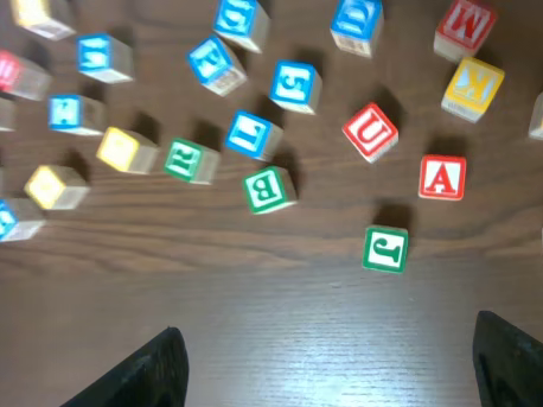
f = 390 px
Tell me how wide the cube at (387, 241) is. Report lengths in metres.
0.030

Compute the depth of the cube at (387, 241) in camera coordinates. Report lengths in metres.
0.278

